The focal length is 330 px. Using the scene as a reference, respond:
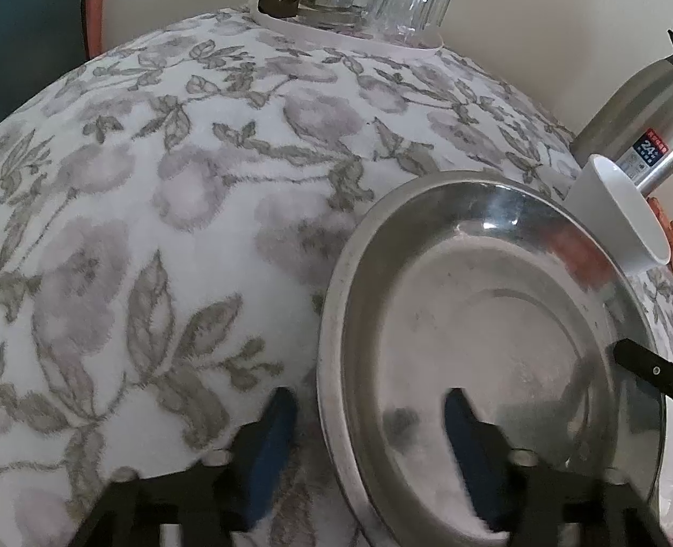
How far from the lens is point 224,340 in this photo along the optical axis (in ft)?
0.41

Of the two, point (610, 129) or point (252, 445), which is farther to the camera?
point (610, 129)

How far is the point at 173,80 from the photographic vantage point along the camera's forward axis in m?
0.21

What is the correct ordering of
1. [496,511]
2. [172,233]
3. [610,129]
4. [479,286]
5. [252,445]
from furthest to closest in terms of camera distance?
1. [610,129]
2. [479,286]
3. [172,233]
4. [252,445]
5. [496,511]

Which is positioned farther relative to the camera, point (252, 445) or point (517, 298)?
point (517, 298)

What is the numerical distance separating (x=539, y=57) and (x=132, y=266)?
0.57 metres

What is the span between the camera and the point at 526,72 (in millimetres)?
388

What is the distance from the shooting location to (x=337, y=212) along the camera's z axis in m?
0.17

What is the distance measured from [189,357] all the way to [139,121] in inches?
6.78

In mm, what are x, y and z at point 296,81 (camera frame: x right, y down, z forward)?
(-36, -160, 239)

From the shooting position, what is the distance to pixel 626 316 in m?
0.16

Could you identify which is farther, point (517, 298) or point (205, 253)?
point (517, 298)

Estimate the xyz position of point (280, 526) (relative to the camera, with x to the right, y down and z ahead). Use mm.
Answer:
(-23, 92, 94)

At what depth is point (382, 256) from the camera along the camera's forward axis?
139 mm

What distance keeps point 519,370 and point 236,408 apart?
0.14 meters

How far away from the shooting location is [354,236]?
127 millimetres

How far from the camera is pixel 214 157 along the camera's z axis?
176 millimetres

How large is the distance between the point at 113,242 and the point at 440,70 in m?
0.39

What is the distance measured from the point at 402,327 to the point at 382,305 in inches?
0.53

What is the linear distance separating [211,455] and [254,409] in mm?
41

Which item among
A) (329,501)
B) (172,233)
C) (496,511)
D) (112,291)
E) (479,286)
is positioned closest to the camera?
(496,511)

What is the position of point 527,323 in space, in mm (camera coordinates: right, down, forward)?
(111, 27, 167)

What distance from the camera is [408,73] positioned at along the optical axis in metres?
0.30
